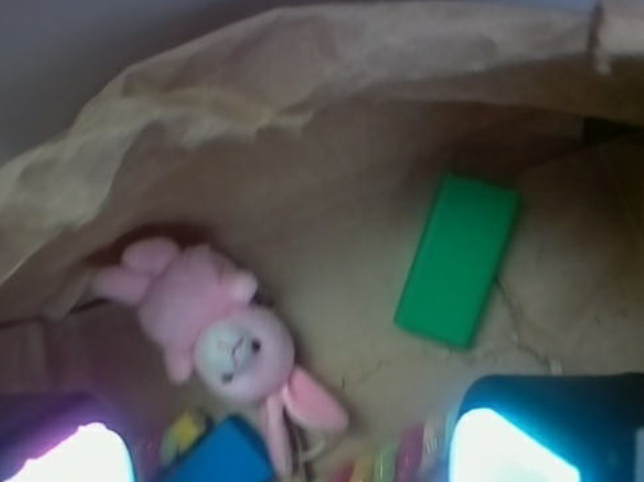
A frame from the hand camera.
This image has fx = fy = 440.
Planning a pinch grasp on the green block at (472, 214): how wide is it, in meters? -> 0.028 m
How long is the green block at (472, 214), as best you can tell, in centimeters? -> 5.9 cm
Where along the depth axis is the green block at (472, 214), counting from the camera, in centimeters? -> 15.4 cm
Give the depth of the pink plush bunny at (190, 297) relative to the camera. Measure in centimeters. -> 15.7 cm
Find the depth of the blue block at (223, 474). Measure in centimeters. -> 16.8 cm
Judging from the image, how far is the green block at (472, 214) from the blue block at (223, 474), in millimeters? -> 134 mm
